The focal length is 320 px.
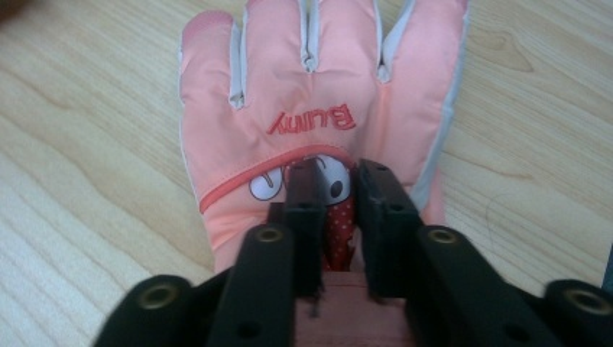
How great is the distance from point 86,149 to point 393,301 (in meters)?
0.129

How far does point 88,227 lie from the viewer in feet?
0.384

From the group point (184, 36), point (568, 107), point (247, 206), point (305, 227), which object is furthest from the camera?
point (568, 107)

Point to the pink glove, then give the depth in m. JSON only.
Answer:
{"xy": [318, 94], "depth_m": 0.105}

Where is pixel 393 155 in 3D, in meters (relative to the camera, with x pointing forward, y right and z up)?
(0.111, 0.031, 0.006)

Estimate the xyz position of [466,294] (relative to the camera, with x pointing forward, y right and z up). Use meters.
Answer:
(0.052, 0.027, -0.020)

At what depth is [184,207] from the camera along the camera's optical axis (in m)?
0.123

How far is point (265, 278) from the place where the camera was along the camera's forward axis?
0.057m

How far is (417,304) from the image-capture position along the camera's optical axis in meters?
0.068

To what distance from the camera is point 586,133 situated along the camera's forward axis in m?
0.157

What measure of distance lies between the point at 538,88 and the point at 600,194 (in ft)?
0.195

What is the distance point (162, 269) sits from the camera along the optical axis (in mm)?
115

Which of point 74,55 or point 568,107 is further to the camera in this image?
point 568,107

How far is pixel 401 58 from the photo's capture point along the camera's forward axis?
11.7cm

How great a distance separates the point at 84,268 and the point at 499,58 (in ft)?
0.707

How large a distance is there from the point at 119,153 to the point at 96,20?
7.3 centimetres

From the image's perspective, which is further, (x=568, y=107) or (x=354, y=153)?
(x=568, y=107)

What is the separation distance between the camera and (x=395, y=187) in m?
0.084
